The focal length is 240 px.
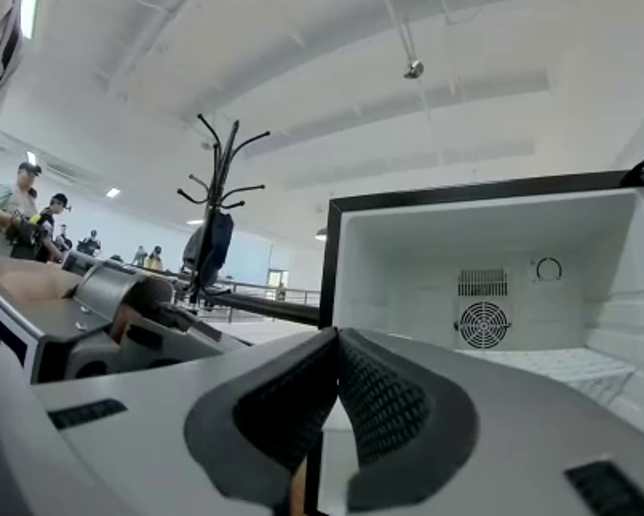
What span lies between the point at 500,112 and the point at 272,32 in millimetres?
3619

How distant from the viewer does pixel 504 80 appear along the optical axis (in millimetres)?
2225

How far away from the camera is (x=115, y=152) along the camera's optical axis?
4250 millimetres

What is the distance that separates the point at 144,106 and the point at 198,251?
4398 millimetres

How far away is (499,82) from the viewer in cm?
228.2

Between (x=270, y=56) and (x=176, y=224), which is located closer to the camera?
(x=270, y=56)

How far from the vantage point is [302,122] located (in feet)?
12.87

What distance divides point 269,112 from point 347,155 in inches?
71.74

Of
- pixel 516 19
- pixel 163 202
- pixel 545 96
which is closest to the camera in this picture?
pixel 516 19

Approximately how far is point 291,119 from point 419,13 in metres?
2.75

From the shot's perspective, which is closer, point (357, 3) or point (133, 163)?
point (357, 3)

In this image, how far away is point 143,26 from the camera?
1735 millimetres

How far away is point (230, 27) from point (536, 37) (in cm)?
384.0

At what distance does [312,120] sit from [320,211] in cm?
332.5

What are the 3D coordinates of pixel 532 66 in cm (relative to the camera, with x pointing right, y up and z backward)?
(280.6, 236.7, -184.7)

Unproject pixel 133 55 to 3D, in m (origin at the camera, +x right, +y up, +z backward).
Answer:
(-2.744, 2.641, -2.135)

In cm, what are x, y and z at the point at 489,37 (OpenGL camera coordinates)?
(199.3, 248.7, -169.3)

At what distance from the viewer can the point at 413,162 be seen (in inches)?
176.33

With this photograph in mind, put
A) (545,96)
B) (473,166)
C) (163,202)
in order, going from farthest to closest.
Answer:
(163,202), (473,166), (545,96)

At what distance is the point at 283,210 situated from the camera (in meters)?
6.50

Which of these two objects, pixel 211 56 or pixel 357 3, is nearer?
pixel 357 3

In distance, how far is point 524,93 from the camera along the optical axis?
7.547 ft

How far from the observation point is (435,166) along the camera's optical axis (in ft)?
14.89
